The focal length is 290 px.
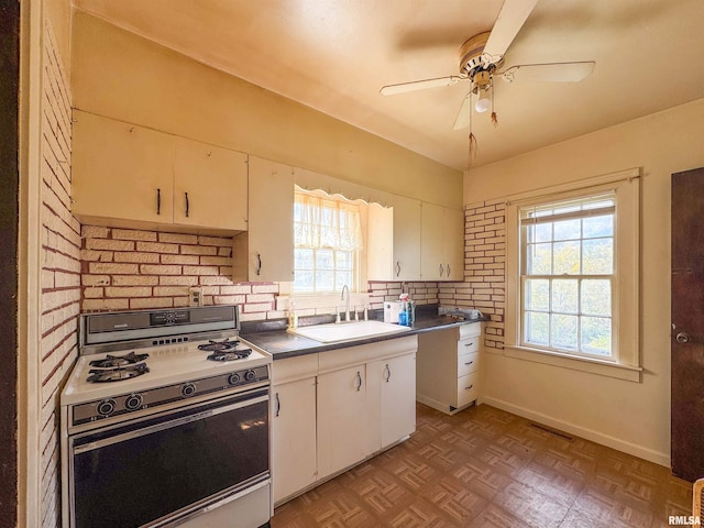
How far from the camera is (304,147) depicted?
224 centimetres

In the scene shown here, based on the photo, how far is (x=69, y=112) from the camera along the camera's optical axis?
1357mm

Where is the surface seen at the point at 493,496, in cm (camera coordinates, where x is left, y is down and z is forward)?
(-92, 151, 190)

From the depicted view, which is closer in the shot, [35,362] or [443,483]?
[35,362]

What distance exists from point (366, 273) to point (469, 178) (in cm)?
179

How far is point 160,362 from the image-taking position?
4.93ft

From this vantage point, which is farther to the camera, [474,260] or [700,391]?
[474,260]

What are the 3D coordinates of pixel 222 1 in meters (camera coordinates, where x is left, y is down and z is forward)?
(0.60, -1.22, 1.36)

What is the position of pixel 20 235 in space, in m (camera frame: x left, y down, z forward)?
(0.86, -0.07, 0.76)

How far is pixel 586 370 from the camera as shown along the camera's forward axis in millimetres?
2600

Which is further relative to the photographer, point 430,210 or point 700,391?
point 430,210

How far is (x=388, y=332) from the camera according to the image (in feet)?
7.39

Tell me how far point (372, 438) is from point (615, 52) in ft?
9.43

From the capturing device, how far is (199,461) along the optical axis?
4.55 ft

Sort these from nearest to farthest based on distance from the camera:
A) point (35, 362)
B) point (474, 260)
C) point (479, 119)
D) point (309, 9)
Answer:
point (35, 362) → point (309, 9) → point (479, 119) → point (474, 260)

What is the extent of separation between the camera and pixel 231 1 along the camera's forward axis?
136cm

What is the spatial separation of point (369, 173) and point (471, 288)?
1873mm

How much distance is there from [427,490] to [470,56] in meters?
2.64

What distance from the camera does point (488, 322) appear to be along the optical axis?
330 centimetres

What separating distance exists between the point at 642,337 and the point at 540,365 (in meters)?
0.83

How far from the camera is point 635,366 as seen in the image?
7.70ft

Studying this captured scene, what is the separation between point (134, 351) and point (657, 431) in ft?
12.2

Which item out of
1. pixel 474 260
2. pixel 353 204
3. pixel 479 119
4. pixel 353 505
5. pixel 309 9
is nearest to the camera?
pixel 309 9
